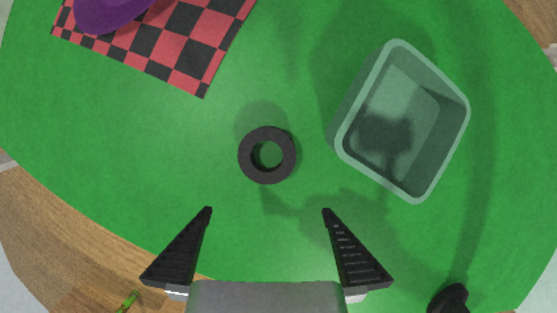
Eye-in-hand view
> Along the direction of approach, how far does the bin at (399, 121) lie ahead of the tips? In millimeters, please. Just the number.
79
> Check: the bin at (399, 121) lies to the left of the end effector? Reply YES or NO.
NO.
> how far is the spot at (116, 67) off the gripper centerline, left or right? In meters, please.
left: 0.197
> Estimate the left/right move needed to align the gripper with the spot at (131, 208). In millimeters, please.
left: 196
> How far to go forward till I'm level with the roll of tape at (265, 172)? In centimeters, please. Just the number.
6.0
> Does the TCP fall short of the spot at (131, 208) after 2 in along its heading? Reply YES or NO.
YES.
